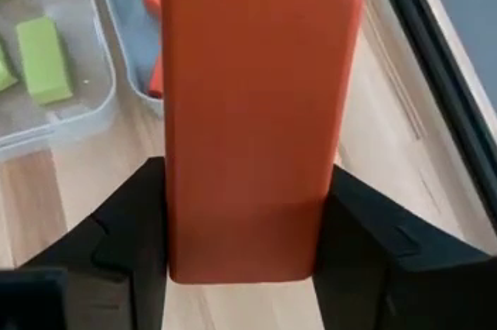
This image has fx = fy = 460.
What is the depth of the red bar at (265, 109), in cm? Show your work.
Physical span ~ 3.1 cm
Endpoints: (164, 109), (343, 109)
Span in the image = 343 - 164 = 179 px
Depth = focal length * physical span / span in the image = 460 * 3.1 / 179 = 8.0 cm
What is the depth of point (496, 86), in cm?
134.0
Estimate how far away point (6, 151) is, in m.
0.344
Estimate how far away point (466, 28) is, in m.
1.390
